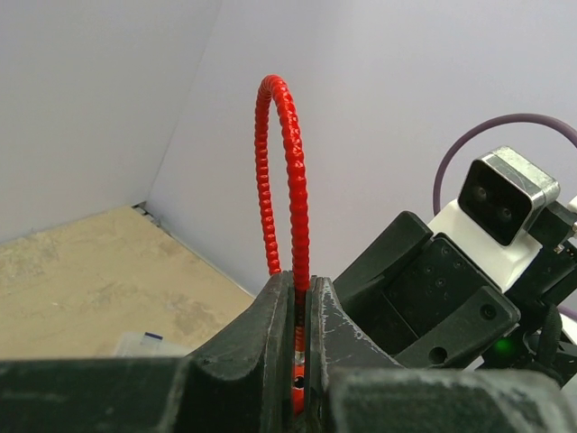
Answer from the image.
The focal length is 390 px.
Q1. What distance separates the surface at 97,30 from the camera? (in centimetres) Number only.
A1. 57.8

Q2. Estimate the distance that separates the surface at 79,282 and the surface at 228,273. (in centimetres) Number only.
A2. 31.7

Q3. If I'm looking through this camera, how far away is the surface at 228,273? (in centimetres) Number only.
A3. 90.4

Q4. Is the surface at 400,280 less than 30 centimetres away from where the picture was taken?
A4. yep

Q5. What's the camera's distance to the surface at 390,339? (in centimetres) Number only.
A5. 22.7

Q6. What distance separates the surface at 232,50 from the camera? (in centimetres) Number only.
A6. 76.7

